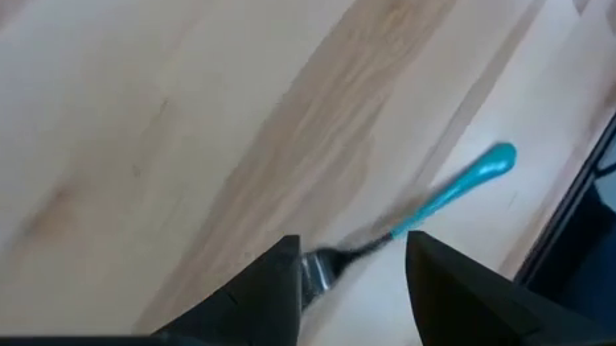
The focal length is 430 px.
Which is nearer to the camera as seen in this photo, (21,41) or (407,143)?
(21,41)

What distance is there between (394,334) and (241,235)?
0.456 feet

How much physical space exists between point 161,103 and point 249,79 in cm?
3.8

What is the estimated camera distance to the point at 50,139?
150mm

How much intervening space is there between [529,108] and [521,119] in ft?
0.034

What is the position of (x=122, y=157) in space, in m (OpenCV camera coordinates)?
(-0.071, -0.006, 0.164)

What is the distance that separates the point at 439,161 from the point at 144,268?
0.176 metres

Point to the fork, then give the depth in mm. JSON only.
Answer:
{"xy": [415, 221], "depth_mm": 254}

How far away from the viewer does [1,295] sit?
0.153m

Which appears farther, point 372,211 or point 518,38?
point 518,38

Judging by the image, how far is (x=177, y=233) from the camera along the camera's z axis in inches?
7.19

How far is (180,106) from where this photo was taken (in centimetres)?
17.2

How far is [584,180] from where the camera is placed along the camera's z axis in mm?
359

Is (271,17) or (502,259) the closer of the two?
(271,17)

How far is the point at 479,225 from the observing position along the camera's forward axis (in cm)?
29.8

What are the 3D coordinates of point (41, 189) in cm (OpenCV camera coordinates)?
(-9.5, 0.6, 15.2)

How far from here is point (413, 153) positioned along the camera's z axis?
0.248 meters

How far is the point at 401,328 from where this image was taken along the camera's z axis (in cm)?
27.8
